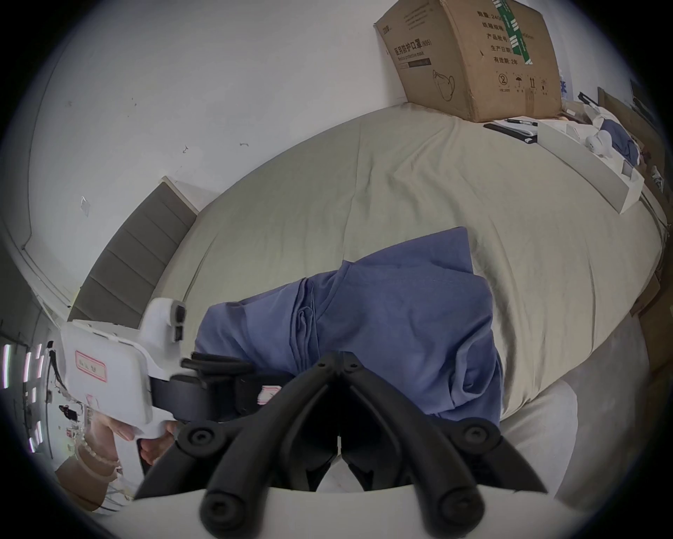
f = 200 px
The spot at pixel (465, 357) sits 5.0 in from the camera.
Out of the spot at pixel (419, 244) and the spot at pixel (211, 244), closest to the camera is the spot at pixel (419, 244).
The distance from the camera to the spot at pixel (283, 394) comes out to 2.6 in.
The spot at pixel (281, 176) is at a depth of 25.7 in.
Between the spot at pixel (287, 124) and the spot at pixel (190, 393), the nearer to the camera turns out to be the spot at pixel (190, 393).
